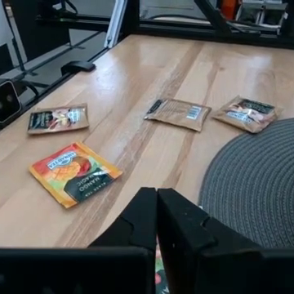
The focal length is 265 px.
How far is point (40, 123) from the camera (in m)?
0.338
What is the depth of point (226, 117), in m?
0.340
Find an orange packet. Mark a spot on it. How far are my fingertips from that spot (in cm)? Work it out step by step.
Where the fingertips would meet: pixel (155, 192), depth ≈ 10.9 cm
Orange packet: pixel (74, 173), depth ≈ 26.5 cm
Ahead = object depth − fingertip depth = 26.5 − 10.9 = 15.6 cm
Right of the fingertips ≈ -6.5 cm
Down from the fingertips ≈ 0.7 cm
Total distance = √(ahead² + right² + down²) = √(15.6² + (-6.5)² + 0.7²) = 16.9 cm
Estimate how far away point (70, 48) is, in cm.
297.8
